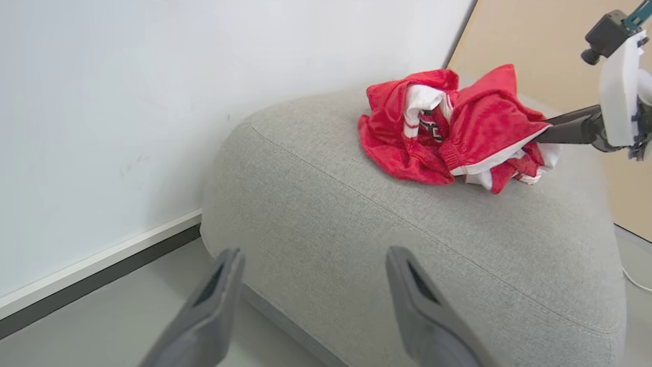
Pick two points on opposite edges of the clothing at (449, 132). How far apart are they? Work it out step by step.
Real size ≈ 20.9 cm
Edge pixels: (360, 139), (548, 125)
Size in the image = √((548 − 360)² + (139 − 125)²) = 189 px
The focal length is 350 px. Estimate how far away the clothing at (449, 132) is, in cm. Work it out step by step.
Depth = focal length × real size ÷ size in the image = 350 × 20.9 ÷ 189 = 38.7 cm
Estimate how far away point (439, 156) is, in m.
0.422
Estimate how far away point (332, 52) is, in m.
0.782
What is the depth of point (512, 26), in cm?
129.0
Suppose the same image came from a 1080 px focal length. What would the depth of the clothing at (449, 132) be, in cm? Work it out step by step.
Depth = focal length × real size ÷ size in the image = 1080 × 20.9 ÷ 189 = 119.4 cm
